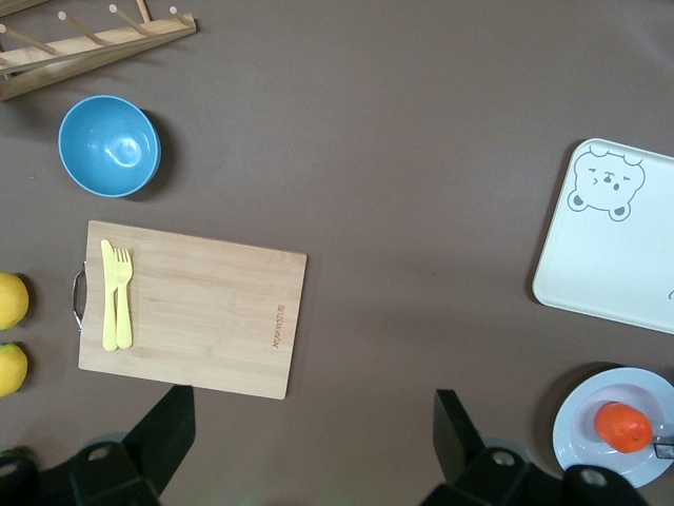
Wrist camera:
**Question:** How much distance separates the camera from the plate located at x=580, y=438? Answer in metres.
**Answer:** It's about 0.69 m away.

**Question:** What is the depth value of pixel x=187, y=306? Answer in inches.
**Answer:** That's 25 in.

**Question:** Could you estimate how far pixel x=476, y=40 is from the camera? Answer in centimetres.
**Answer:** Pixel x=476, y=40 sits about 60 cm away.

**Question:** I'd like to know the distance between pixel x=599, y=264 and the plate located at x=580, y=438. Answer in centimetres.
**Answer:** My estimate is 30 cm.

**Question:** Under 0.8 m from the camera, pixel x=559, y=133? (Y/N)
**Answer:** Y.

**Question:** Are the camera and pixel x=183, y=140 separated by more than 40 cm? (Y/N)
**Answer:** Y.

